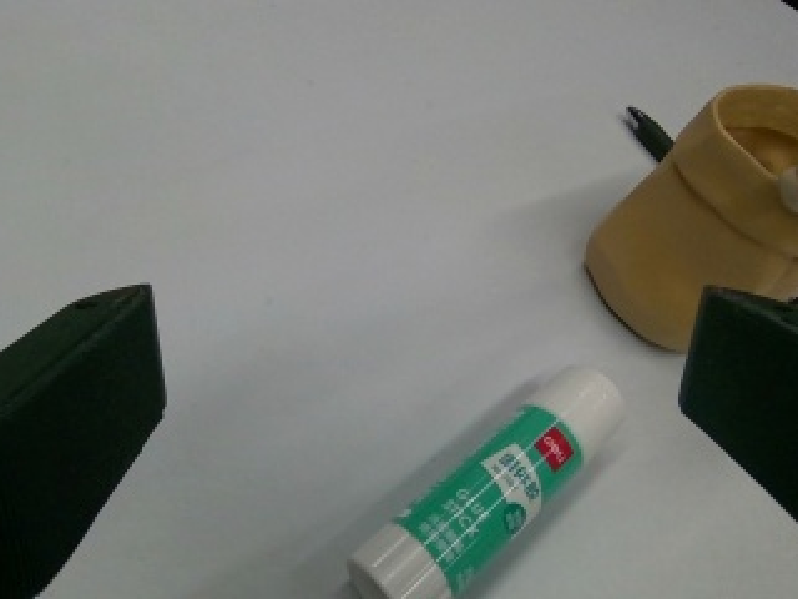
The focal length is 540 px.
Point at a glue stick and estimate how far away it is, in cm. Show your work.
Position in the image: (420, 557)
Opposite edges: (465, 464), (522, 530)
Span in the image = √((522 − 465)² + (530 − 464)²) = 87 px
Real span ≈ 2.3 cm
Depth = focal length × real span ÷ span in the image = 540 × 2.3 ÷ 87 = 14.3 cm
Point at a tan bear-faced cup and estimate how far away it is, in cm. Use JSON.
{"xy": [726, 225], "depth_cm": 17.5}
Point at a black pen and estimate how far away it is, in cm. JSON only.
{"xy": [649, 131], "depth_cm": 29.8}
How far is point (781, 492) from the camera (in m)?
0.077
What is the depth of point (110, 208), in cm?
20.8
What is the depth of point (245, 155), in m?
0.238
